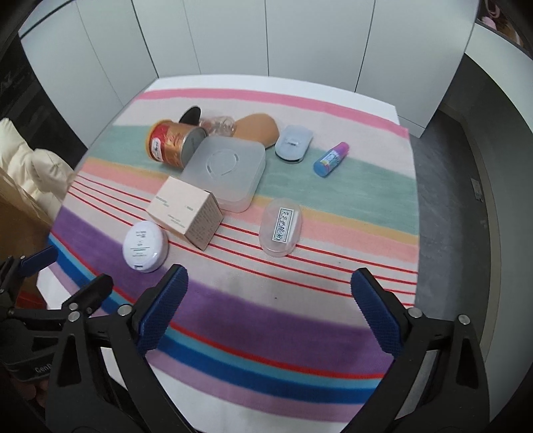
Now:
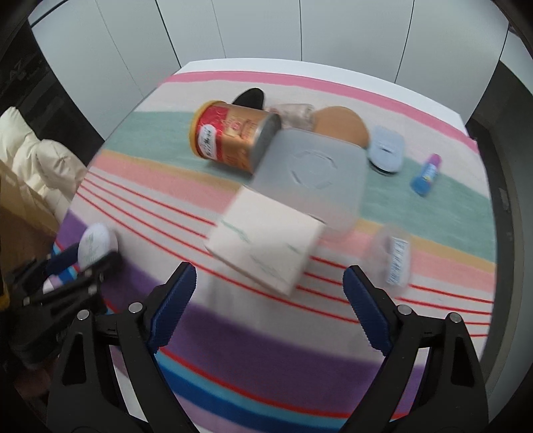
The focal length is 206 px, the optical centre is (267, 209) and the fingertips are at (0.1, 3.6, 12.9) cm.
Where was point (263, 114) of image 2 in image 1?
[189, 128]
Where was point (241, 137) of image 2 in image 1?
[174, 145]
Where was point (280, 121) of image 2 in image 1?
[207, 131]
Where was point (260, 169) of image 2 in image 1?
[187, 165]
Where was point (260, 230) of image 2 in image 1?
[173, 199]
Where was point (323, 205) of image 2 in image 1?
[225, 186]
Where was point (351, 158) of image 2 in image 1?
[252, 152]
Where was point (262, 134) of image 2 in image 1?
[187, 142]
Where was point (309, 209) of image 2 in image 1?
[213, 189]
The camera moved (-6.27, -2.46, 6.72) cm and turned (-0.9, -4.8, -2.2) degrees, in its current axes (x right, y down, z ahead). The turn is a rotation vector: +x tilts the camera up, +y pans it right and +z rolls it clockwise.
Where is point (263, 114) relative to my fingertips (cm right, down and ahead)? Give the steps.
In image 1: (189, 128)
Lens distortion: too large to triangulate
Estimated depth ≈ 14.1 cm
Right of the camera ≈ -0.3 cm
Down from the camera ≈ -7.1 cm
Offset = (right, down, depth) − fingertips = (-0.3, -7.1, 14.1) − (0.1, 3.6, 12.9) = (-0.4, -10.7, 1.2) cm
Is that point where the fingertips would close? no
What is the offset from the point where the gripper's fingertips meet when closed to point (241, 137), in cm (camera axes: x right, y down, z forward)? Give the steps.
In image 1: (174, 145)
Lens distortion: too large to triangulate
Estimated depth ≈ 13.8 cm
Right of the camera ≈ -1.8 cm
Down from the camera ≈ -5.1 cm
Offset = (right, down, depth) − fingertips = (-1.8, -5.1, 13.8) − (0.1, 3.6, 12.9) = (-1.9, -8.7, 0.9) cm
Is that point where the fingertips would close? no
